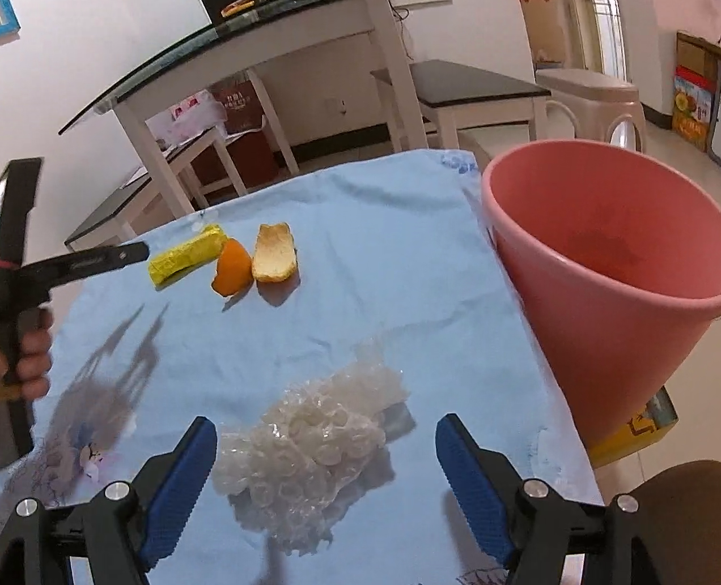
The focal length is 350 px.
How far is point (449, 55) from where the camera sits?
1435 mm

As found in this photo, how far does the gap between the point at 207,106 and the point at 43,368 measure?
1.568 m

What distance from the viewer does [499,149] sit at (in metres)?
1.461

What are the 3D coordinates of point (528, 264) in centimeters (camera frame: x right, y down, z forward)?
(9.6, -1.8, 18.3)

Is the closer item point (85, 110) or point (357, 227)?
point (357, 227)

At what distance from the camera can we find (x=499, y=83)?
737 millimetres

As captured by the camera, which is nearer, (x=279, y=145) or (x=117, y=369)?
(x=117, y=369)

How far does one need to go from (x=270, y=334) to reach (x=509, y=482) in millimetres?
187

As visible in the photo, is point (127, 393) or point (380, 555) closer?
point (380, 555)

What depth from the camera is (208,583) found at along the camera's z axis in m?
0.111

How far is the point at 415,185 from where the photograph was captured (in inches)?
12.04

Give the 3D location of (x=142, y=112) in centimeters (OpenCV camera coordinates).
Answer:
(-47.7, -42.7, 60.5)

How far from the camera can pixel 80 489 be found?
0.161 metres

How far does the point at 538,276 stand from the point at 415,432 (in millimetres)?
109

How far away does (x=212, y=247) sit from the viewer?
0.328m

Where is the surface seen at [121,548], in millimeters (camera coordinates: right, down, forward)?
(-46, 49, 42)

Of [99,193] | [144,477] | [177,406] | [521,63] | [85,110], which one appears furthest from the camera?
[521,63]

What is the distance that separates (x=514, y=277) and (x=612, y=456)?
268 mm

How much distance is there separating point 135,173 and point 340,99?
1.081 meters

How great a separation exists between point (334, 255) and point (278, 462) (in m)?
0.179

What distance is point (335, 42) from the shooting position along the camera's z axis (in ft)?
4.677

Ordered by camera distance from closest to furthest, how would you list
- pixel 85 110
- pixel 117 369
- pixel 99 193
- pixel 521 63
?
1. pixel 117 369
2. pixel 85 110
3. pixel 99 193
4. pixel 521 63

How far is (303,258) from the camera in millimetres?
284
